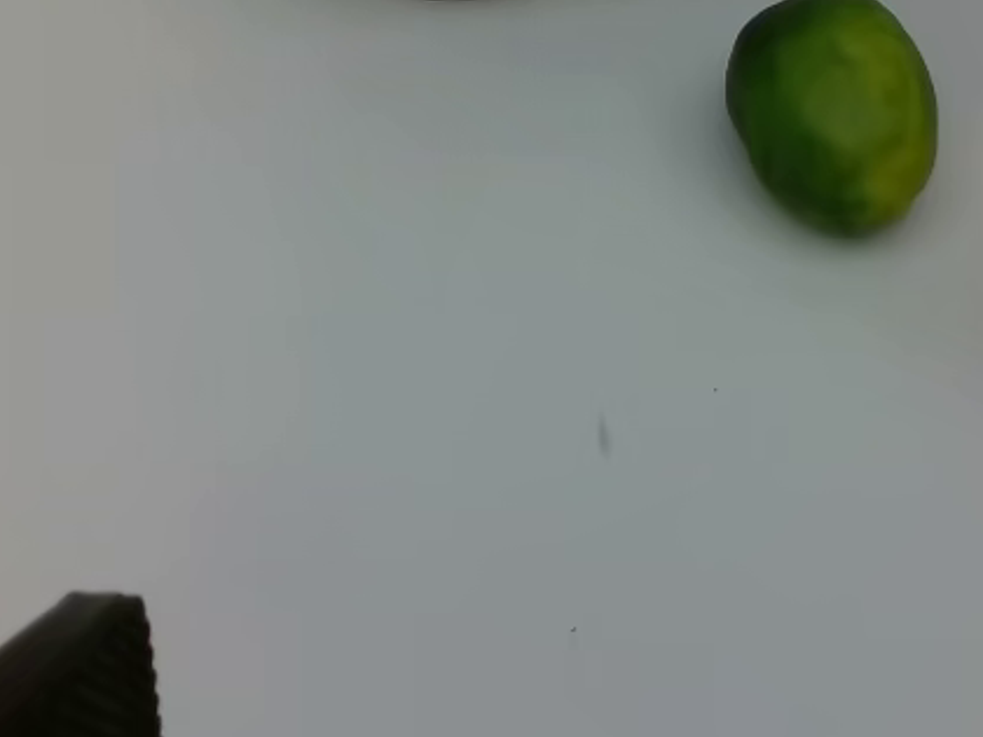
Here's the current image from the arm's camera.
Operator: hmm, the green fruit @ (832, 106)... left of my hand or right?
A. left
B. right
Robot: B.
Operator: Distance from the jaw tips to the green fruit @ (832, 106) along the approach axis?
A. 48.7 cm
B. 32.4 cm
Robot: B.
